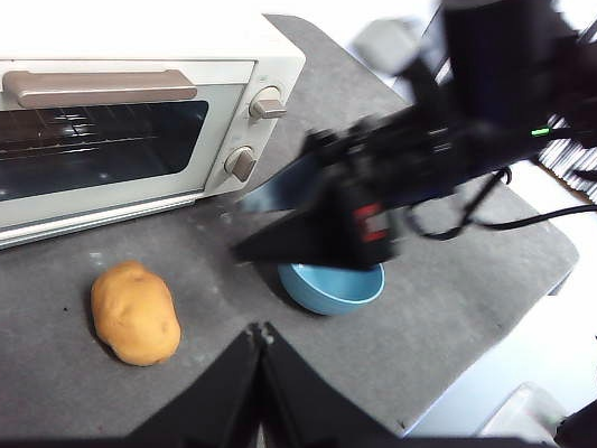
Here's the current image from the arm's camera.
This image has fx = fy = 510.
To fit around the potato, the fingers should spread 63 millimeters.
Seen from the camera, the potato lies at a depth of 405 millimeters.
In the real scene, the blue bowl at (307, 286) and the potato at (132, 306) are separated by 174 millimeters, point to point.
